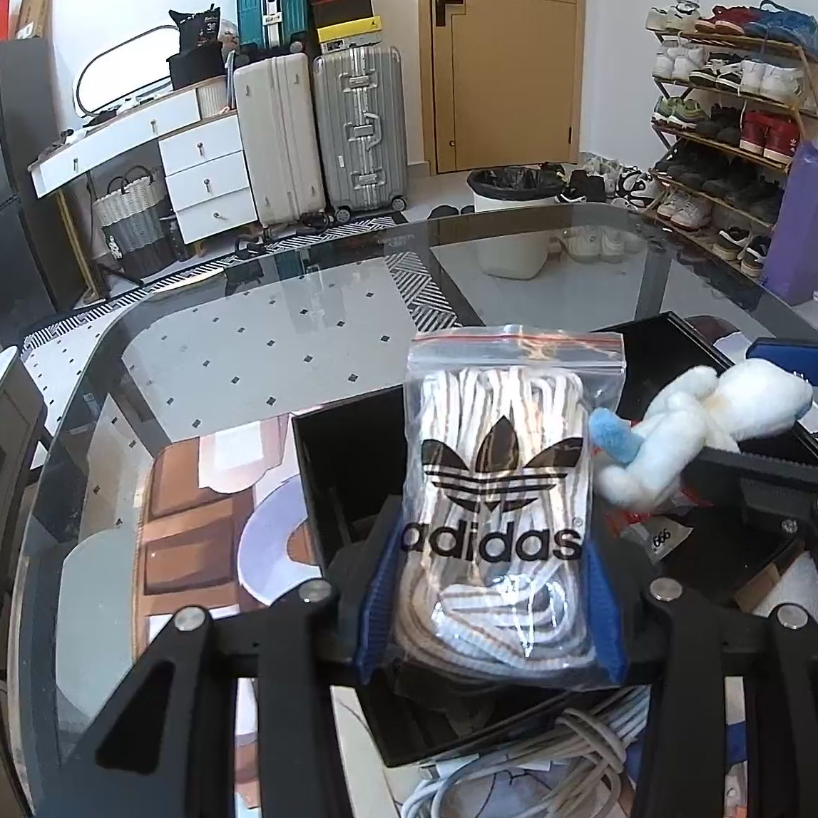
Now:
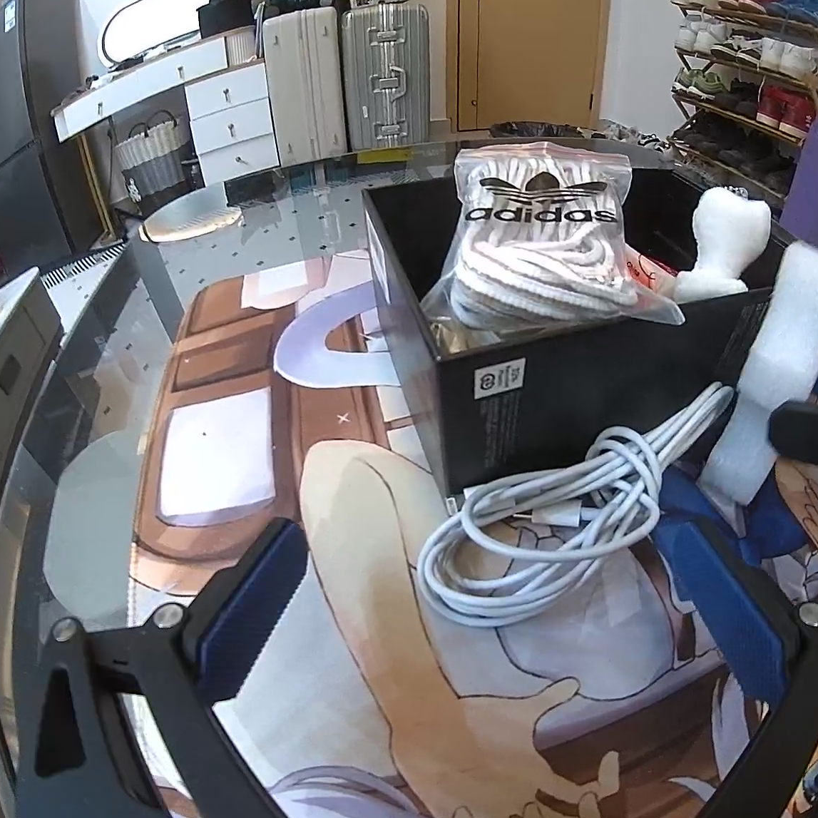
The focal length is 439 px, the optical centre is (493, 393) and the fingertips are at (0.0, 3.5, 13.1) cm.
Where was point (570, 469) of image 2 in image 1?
[530, 741]
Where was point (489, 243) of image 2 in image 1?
[426, 598]
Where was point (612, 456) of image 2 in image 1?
[574, 733]
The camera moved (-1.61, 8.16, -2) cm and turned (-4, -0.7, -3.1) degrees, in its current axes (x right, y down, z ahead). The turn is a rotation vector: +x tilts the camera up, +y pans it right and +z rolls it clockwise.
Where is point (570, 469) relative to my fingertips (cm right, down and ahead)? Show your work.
Match in image 1: (530, 741)
Lens distortion: too large to triangulate
Estimated depth ≈ 12.8 cm
Right of the camera = (x − centre x) × depth ÷ focal length = (570 − 493) × 12.8 ÷ 439 = 2.2 cm
Down from the camera = (y − centre y) × depth ÷ focal length = (469 − 393) × 12.8 ÷ 439 = 2.2 cm
Offset = (right, down, depth) − fingertips = (2.2, 2.2, 12.8) − (0.0, 3.5, 13.1) = (2.2, -1.3, -0.3) cm
Would closing now pinch that exact spot? maybe
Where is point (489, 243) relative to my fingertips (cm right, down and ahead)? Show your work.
Match in image 1: (426, 598)
Lens distortion: significant, but it mostly cancels in the depth
Corrected for the turn = (426, 598) rotated by (4, 0.7, 3.1) degrees = (424, 558)
Parallax in y = 558 − 243 = 315 px
Pixels from centre = 558 − 393 = 165 px
Depth = (focal length × move down − pixels from centre × move ahead) ÷ parallax = (439 × 8.16 − 165 × (-2)) ÷ 315 = (3582.24 − (-330)) ÷ 315 = 3912.24 ÷ 315 = 12.4 cm
Right of the camera ≈ -0.1 cm
Down from the camera ≈ -4.4 cm
Offset = (right, down, depth) − fingertips = (-0.1, -4.4, 12.4) − (0.0, 3.5, 13.1) = (-0.1, -7.9, -0.7) cm
Would closing now pinch that exact spot? no
